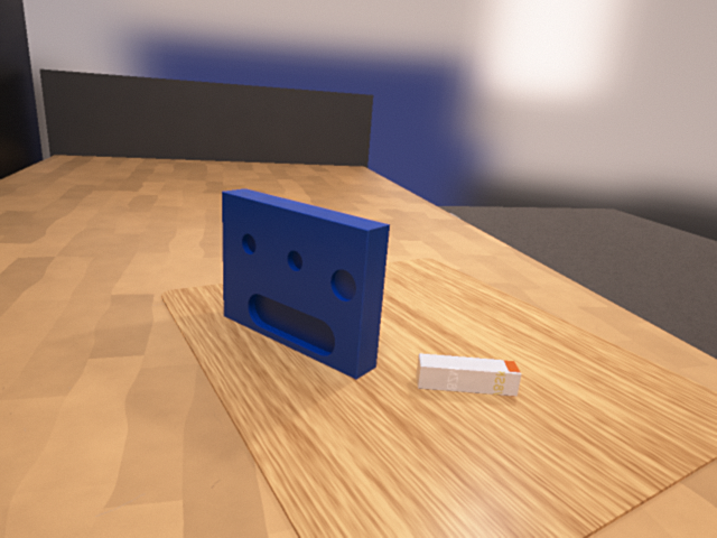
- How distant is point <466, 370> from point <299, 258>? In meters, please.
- 0.16 m
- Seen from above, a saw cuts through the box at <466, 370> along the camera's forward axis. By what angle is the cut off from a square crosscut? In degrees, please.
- 2°
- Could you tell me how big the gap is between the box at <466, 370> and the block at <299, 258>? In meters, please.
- 0.03 m
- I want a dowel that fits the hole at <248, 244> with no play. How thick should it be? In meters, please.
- 0.02 m
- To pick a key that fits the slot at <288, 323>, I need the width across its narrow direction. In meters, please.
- 0.03 m
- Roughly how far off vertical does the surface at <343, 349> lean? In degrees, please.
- 0°
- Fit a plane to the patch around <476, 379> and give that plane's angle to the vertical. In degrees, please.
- 0°
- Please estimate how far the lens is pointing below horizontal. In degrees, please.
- 19°
